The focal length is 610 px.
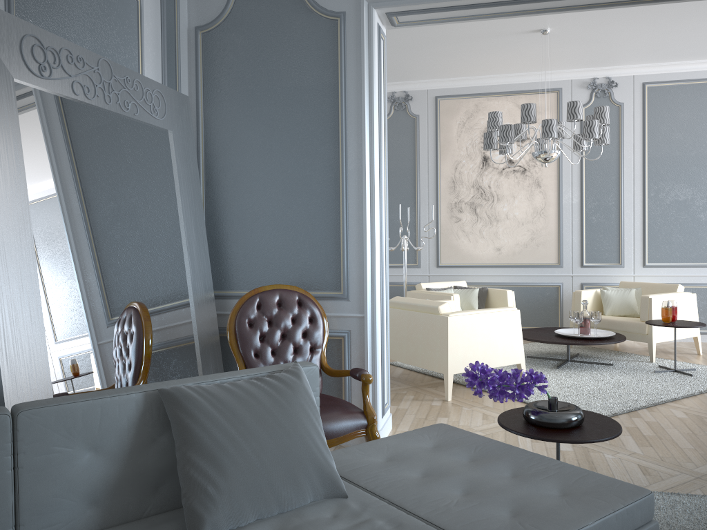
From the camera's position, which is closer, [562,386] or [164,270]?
[164,270]

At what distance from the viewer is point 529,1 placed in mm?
2941

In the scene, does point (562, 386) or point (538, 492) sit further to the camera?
point (562, 386)

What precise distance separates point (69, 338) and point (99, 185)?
61cm

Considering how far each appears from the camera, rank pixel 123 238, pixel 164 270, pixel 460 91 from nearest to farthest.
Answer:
pixel 123 238, pixel 164 270, pixel 460 91

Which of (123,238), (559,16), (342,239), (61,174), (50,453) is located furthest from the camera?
(559,16)

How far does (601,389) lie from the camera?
4.14 metres

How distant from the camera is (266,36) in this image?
10.4ft

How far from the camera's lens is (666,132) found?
6057mm

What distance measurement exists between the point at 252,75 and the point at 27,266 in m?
1.65

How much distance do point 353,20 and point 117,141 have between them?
1310 millimetres

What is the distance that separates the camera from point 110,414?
145cm

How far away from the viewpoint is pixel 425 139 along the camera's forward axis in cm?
660

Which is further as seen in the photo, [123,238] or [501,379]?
[123,238]

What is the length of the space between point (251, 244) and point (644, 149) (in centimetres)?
460

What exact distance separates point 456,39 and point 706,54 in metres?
2.47

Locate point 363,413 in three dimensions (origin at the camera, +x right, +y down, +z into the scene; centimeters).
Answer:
(4, 69, 264)

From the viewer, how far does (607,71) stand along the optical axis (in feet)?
20.2

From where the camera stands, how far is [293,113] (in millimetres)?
3132

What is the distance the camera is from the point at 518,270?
6413 mm

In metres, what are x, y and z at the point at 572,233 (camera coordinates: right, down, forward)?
(2.24, -0.21, 6.29)

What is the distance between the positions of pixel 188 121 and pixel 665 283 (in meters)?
4.49

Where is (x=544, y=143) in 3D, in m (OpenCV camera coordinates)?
(1.68, -0.97, 5.39)
